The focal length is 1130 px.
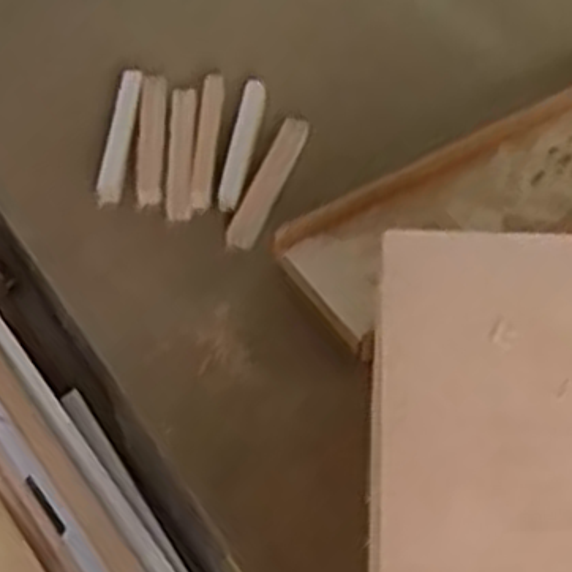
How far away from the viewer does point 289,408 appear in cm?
71.6

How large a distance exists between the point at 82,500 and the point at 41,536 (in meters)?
0.068

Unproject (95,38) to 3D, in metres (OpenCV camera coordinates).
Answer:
(-0.150, -0.193, 0.913)

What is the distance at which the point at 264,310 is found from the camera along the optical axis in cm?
77.1

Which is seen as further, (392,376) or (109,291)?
(109,291)

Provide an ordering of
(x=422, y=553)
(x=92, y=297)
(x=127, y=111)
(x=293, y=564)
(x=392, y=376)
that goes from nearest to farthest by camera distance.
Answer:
(x=422, y=553), (x=392, y=376), (x=293, y=564), (x=92, y=297), (x=127, y=111)

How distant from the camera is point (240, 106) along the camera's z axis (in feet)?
2.852

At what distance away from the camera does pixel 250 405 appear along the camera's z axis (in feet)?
2.367

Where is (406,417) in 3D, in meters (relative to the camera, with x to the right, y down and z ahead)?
(0.056, 0.062, 0.525)

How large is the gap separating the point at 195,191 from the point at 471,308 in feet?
1.039

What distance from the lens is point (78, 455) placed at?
143.1 centimetres

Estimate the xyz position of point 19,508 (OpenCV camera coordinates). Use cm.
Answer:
(-33.9, 28.1, 140.9)

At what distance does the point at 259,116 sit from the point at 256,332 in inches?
7.31

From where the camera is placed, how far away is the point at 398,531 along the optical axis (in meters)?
0.483

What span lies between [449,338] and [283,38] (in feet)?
1.445

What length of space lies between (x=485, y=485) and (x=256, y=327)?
11.36 inches

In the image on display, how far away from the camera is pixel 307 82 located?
893 mm

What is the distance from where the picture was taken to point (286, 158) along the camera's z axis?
84.1 centimetres

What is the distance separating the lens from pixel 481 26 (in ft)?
3.165

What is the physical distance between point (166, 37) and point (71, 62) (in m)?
0.078

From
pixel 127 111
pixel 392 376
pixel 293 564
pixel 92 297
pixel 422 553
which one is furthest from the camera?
pixel 127 111

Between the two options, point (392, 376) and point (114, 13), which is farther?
point (114, 13)

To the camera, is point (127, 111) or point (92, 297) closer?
point (92, 297)
